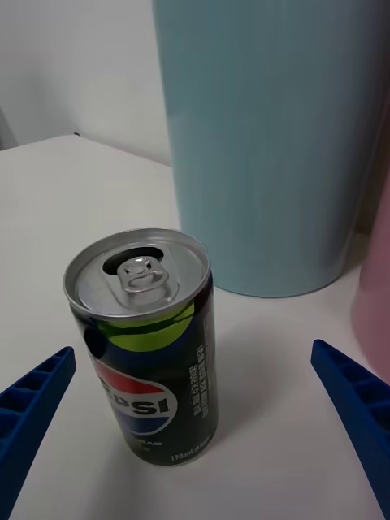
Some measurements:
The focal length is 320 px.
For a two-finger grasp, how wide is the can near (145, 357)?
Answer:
4.8 cm
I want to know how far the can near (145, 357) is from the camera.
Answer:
10.4 cm
